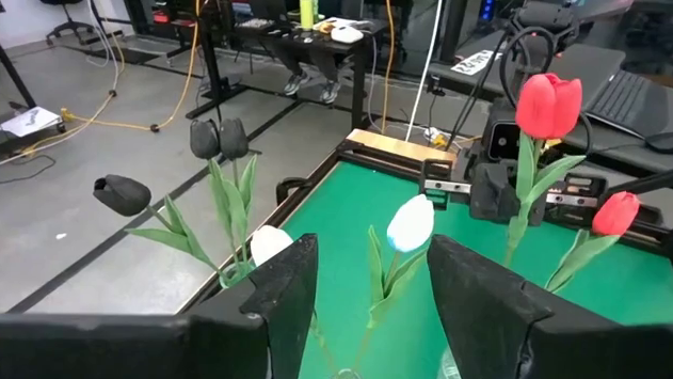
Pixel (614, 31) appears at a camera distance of 117.3 inches.
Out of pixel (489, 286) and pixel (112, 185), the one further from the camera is pixel (112, 185).
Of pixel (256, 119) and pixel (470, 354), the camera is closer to pixel (470, 354).
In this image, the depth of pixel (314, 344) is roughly 20.5 inches.
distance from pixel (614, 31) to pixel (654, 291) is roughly 134.0 inches
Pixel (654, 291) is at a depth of 23.6 inches.
